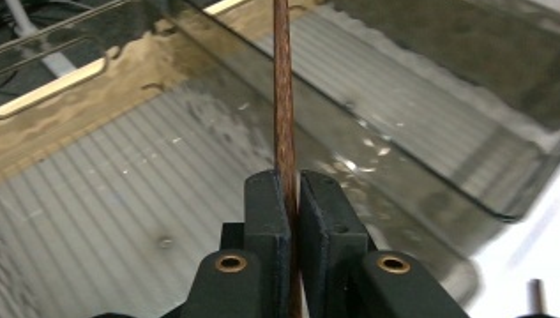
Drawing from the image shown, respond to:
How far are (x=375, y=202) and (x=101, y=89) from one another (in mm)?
216

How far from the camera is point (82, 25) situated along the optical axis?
9.49 inches

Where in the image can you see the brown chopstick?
[285,99]

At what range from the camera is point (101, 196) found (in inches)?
9.60

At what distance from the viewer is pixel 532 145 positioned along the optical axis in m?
0.301

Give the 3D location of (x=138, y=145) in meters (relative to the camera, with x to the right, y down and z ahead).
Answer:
(-0.102, -0.010, 0.271)

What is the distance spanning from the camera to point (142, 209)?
0.240 meters

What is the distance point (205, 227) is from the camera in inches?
9.31

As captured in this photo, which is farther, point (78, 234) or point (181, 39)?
point (181, 39)

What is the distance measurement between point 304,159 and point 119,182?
0.427ft

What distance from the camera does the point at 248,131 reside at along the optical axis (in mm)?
239

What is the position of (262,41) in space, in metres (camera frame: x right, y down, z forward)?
(-0.017, -0.107, 0.357)

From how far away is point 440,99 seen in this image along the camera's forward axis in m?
0.323

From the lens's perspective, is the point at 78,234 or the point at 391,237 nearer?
the point at 391,237

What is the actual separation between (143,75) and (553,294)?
0.309 metres

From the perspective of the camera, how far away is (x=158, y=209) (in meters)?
0.242

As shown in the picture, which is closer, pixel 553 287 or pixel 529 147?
pixel 553 287

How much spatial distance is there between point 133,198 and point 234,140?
7.7cm
